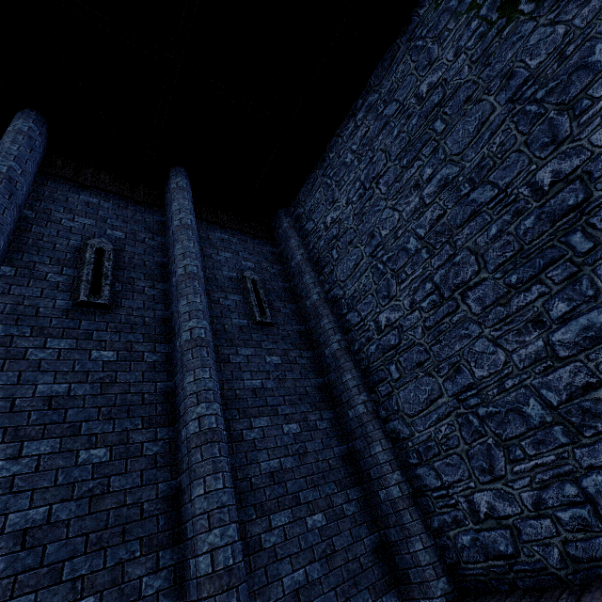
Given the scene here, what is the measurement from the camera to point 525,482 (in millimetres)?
4137

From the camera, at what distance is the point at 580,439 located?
3.76m

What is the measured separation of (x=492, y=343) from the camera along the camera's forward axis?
185 inches

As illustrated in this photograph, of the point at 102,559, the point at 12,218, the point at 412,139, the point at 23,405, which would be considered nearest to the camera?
the point at 102,559

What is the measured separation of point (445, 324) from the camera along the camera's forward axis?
5.33 metres

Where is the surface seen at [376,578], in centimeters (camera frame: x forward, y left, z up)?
(490, -123, -451)

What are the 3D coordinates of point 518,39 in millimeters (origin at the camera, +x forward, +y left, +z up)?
(5004, -3620, 4339)

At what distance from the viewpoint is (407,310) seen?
19.6 ft

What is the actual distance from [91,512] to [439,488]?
16.6 ft

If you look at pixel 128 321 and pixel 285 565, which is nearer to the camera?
pixel 285 565

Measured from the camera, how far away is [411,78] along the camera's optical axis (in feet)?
22.0

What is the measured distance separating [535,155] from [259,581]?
287 inches

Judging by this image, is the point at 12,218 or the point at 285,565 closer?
the point at 285,565

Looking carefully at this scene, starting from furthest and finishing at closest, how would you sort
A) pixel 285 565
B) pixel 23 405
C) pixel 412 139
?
pixel 412 139 > pixel 285 565 > pixel 23 405

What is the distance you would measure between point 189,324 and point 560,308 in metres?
5.53

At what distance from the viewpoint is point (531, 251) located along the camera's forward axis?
445 centimetres

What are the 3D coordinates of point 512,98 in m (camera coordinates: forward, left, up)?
(4.96, -3.48, 3.34)

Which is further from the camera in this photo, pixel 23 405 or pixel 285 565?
pixel 285 565

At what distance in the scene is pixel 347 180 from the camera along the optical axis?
7973mm

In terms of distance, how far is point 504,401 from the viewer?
14.6 ft

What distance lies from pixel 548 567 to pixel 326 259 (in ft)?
22.2

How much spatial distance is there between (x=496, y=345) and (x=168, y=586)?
17.8 ft

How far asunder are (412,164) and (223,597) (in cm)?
751
